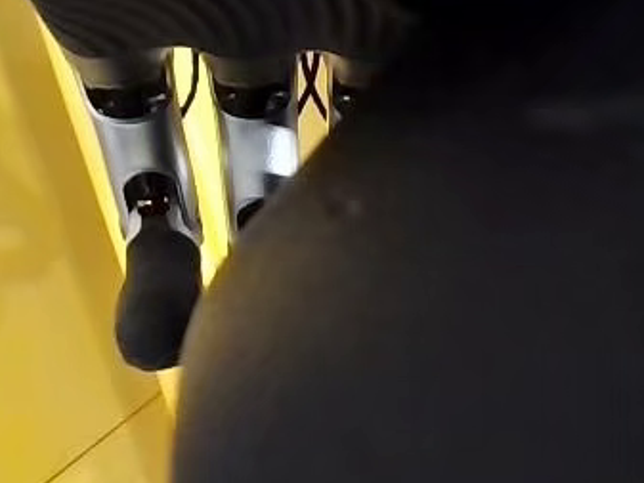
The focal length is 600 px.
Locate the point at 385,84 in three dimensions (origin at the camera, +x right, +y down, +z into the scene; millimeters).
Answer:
(7, -17, 72)

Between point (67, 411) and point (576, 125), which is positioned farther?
point (67, 411)

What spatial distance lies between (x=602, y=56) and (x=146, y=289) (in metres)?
0.079

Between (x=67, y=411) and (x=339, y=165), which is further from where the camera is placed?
(x=67, y=411)

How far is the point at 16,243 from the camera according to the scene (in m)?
0.510

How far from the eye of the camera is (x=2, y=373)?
1.567ft

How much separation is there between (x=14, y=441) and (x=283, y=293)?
510 mm

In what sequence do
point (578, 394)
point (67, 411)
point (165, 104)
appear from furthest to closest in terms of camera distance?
1. point (67, 411)
2. point (165, 104)
3. point (578, 394)

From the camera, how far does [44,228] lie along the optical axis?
0.534m

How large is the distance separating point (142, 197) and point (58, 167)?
1.567 feet

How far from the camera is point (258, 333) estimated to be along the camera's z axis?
64 mm

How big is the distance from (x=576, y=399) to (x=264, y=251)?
37 mm

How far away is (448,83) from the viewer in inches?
2.57

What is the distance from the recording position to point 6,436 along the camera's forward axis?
47.0cm

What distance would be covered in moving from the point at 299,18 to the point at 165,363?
0.189 ft

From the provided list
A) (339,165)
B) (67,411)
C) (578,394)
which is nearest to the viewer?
(578,394)

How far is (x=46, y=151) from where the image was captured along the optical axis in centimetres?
54.8

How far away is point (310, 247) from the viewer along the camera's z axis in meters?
0.065

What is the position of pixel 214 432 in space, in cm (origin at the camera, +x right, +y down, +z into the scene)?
(-1.2, 2.1, 6.2)

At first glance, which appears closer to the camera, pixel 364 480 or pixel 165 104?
pixel 364 480

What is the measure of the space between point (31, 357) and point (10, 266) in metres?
0.080

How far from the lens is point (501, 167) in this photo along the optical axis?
0.191ft

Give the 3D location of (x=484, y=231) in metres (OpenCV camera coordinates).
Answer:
(0.015, -0.001, 0.057)
